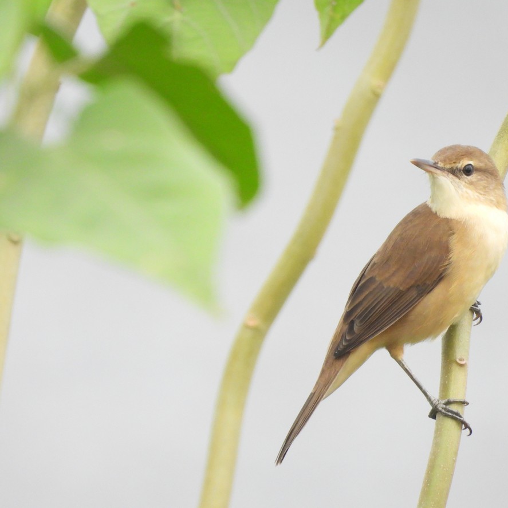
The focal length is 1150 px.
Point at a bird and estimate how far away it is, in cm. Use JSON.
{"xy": [421, 276], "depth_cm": 50.3}
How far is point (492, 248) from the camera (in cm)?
50.6
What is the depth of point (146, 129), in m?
0.213
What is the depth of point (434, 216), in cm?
52.3
